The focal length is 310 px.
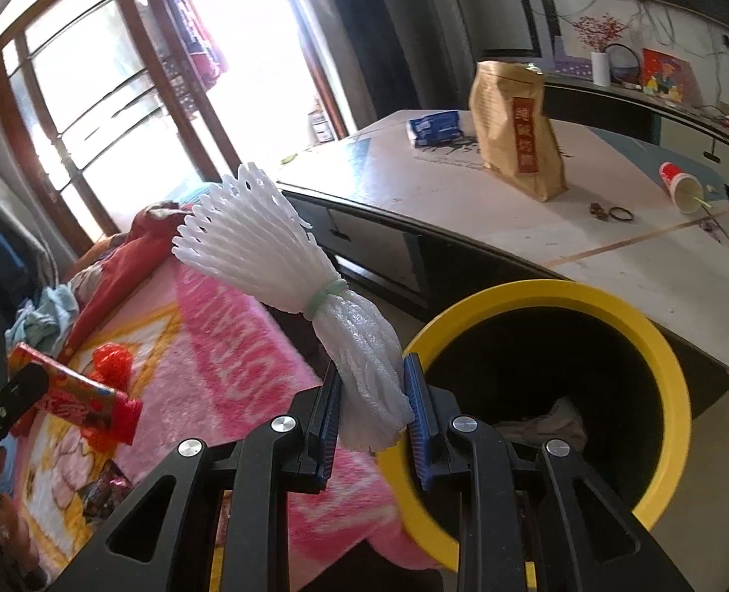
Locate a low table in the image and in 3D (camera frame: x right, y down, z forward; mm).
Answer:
(470,210), at (193, -156, 528)

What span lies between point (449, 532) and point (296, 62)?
2.87m

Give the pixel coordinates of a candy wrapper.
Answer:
[103, 491]

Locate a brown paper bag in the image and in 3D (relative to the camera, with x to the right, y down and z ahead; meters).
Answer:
[520,131], at (0.262, -0.279, 0.419)

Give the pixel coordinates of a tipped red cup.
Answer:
(679,186)

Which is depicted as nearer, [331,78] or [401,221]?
[401,221]

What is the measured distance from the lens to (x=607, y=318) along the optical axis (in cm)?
22.5

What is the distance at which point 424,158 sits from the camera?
2.460 feet

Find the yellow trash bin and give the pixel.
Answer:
(670,376)

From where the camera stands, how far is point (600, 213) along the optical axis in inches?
16.16

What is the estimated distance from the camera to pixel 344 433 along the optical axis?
10.2 centimetres

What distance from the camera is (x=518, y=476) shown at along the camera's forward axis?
0.06m

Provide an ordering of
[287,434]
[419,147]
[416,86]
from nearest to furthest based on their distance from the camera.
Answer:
[287,434] < [419,147] < [416,86]

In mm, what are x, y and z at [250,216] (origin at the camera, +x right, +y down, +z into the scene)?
(-50, -35, 125)

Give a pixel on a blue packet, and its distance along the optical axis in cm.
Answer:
[432,125], 78.6 cm

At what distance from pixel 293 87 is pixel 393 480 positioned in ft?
9.21

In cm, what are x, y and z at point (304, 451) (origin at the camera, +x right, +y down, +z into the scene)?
(-1.6, 4.1, 7.3)

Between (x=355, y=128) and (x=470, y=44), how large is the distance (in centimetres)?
96.4

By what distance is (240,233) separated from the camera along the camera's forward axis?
12.4 cm

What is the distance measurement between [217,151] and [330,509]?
5.910ft

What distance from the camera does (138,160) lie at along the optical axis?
1.20 meters

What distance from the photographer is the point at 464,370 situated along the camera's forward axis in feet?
0.99

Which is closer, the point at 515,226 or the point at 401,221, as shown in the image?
the point at 515,226
